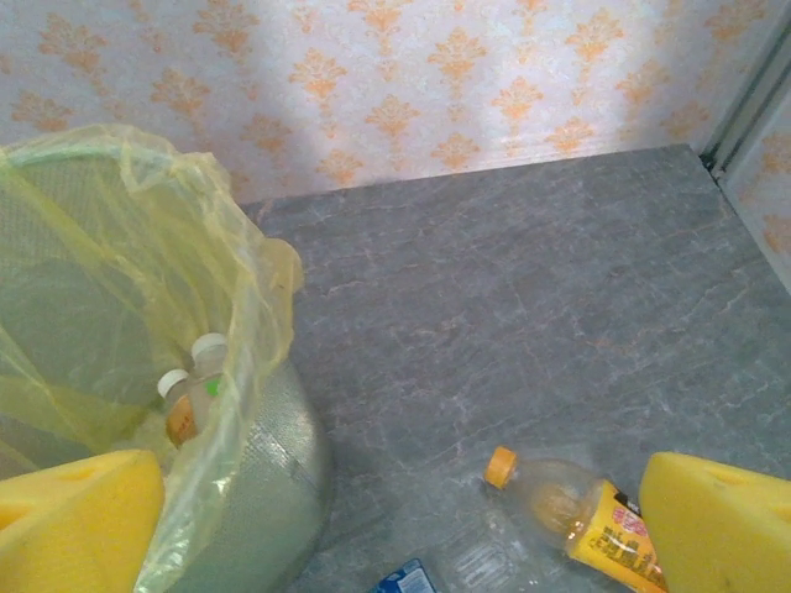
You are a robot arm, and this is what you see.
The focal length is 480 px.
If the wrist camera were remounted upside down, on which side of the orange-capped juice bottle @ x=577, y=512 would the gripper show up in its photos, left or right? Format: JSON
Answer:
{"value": "right"}
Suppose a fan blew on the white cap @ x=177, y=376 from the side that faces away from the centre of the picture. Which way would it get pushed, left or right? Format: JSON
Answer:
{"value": "right"}
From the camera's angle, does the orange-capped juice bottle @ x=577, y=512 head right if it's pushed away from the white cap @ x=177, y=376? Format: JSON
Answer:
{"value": "yes"}
